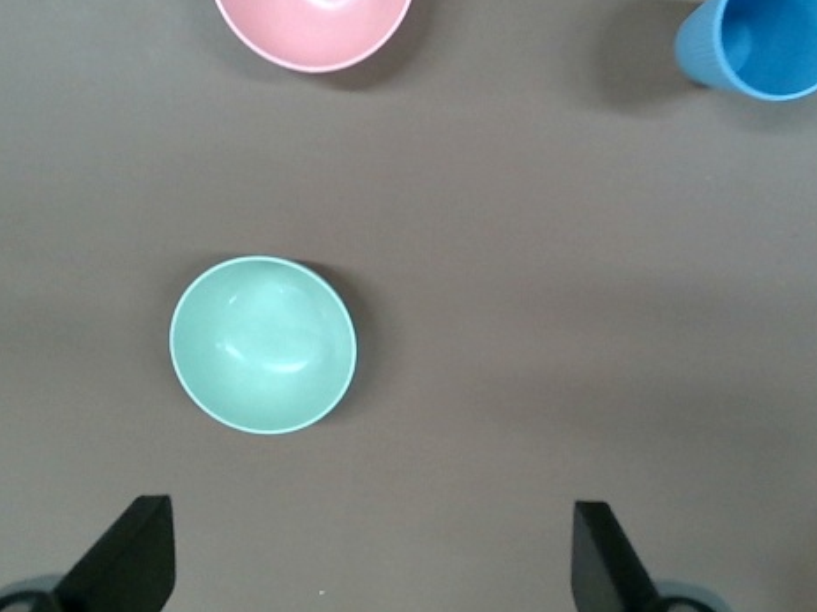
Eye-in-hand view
**Question:** From the camera's view, does the blue cup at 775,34 sit left or right of the gripper?
**Answer:** Right

**Question:** Which horizontal direction, as seen in the wrist camera image, should the green bowl at 262,334 be moved so it's aligned with the gripper?
**Answer:** Right

**Question:** As the frame is displayed, does the green bowl at 262,334 sit down or up from the blue cup?
**Answer:** Down

